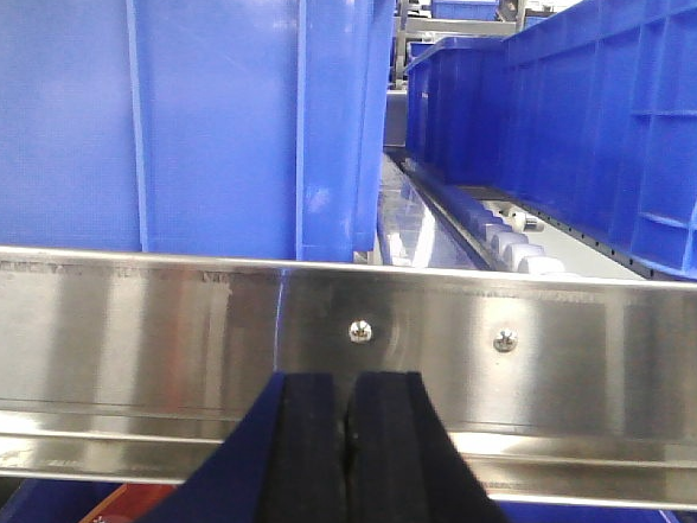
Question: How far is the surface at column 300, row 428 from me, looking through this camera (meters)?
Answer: Approximately 0.093 meters.

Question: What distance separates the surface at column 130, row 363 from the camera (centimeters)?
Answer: About 24.4 centimeters.

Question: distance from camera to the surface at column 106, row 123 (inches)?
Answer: Estimated at 9.6 inches.

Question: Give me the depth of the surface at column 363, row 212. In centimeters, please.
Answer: Somewhere near 27.0 centimeters.

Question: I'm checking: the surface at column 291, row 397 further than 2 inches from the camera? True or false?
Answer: True.

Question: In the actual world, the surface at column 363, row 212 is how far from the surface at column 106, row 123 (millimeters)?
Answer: I get 117 millimeters.

